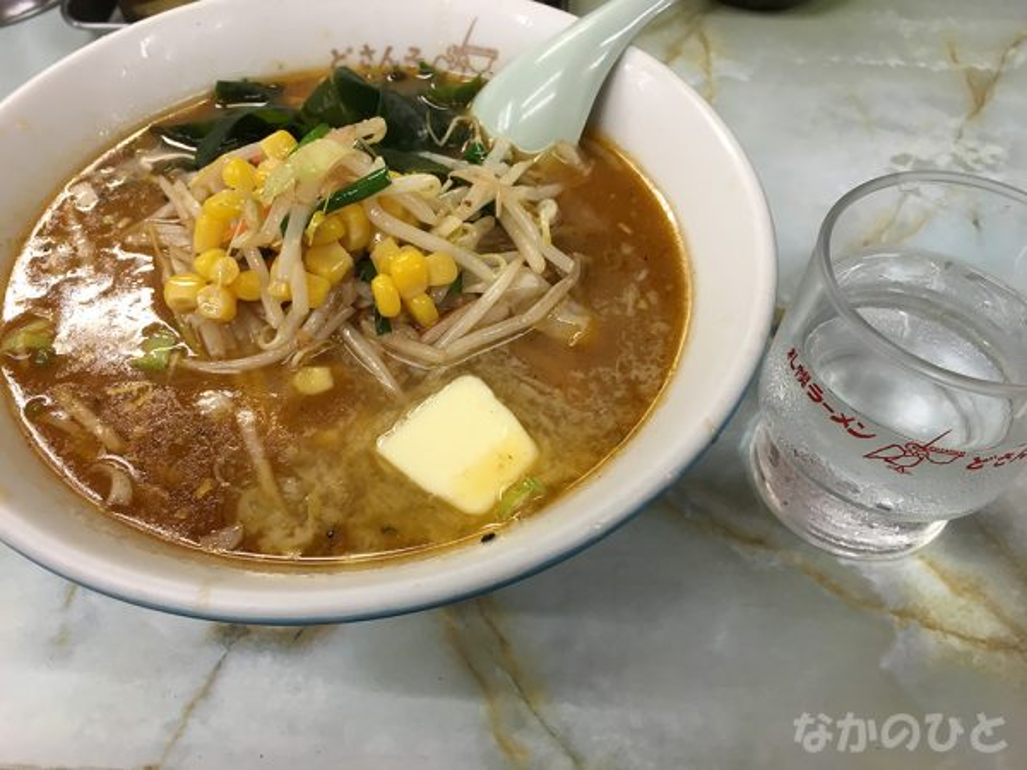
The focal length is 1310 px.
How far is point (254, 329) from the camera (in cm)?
37.4
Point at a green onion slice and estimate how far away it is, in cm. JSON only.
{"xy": [358, 190], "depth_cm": 36.3}
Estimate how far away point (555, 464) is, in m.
0.342
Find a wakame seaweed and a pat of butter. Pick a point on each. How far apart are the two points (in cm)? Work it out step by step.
Wakame seaweed: at (331, 112), depth ~ 41.6 cm
Pat of butter: at (461, 445), depth ~ 34.6 cm
Difference in the image plane ~ 11.1 cm
Depth difference = 41.6 - 34.6 = 7.0 cm
Total distance = sqrt(difference in the image plane**2 + depth difference**2) = sqrt(11.1**2 + 7.0**2) = 13.1 cm
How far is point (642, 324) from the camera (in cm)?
37.1
